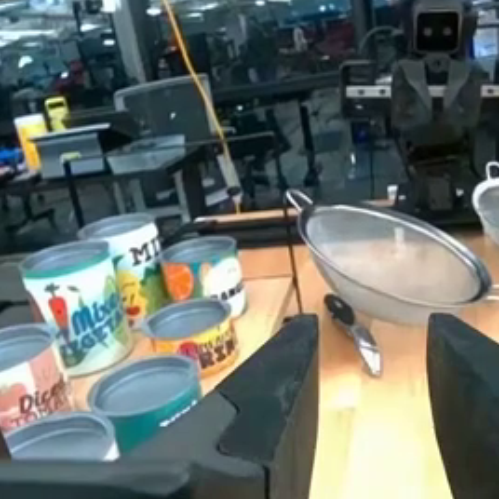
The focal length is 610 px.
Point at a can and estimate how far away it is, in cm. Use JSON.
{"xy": [71, 283], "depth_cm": 42.0}
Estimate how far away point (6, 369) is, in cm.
34.0
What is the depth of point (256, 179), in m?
3.623
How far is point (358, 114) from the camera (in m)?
0.599
